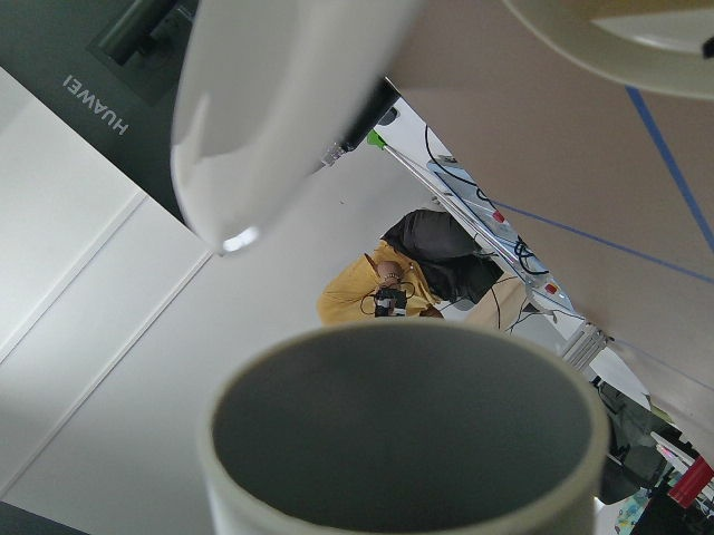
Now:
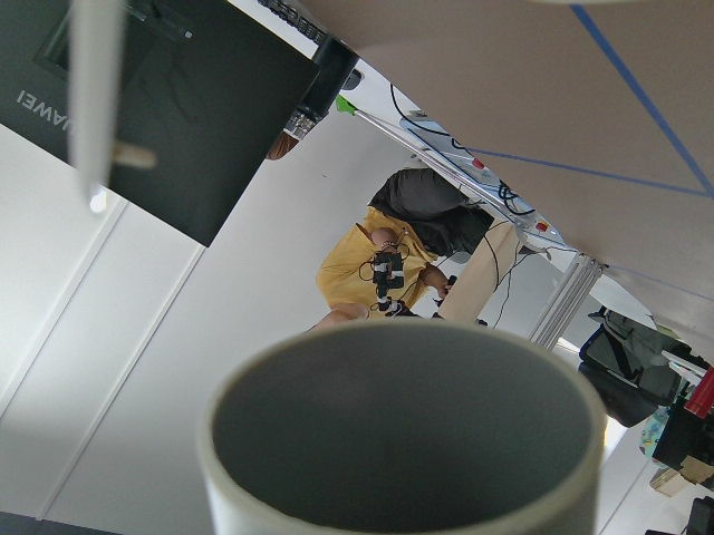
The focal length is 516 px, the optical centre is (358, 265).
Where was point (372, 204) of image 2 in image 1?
[384, 238]
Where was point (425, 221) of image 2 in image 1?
[434, 263]
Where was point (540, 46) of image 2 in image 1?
[586, 117]
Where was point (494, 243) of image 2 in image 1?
[500, 297]
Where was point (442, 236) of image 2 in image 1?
[449, 281]
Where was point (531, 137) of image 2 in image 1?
[559, 202]
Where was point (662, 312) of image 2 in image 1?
[659, 394]
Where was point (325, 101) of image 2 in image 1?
[359, 133]
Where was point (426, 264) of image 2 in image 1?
[428, 306]
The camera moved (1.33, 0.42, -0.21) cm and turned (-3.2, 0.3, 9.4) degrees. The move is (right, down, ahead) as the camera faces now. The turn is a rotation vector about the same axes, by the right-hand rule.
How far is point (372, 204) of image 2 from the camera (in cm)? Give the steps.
Same point in image 1: (384, 238)
Lens distortion: small
Corrected for the turn = (384, 238) rotated by (3.2, -0.3, -9.4) degrees = (374, 205)
Shift in x = 374 - 372 = 2 px, too small to triangulate
Estimated depth ≈ 216.0 cm
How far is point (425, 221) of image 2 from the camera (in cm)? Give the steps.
Same point in image 1: (434, 263)
Lens distortion: small
Corrected for the turn = (434, 263) rotated by (3.2, -0.3, -9.4) degrees = (428, 222)
Shift in x = 428 - 425 = 3 px, too small to triangulate
Estimated depth ≈ 207.1 cm
